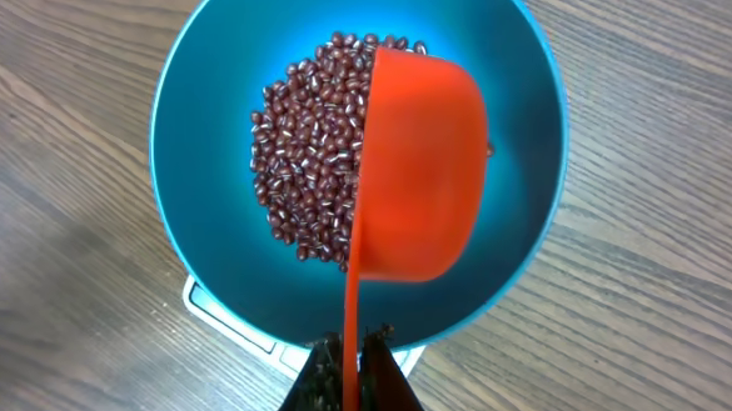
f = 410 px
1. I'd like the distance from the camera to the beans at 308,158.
205 millimetres
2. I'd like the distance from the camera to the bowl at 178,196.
179 millimetres
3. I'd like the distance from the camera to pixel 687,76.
225 millimetres
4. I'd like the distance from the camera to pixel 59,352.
307 millimetres
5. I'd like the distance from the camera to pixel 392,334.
165 millimetres
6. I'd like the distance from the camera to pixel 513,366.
245 millimetres
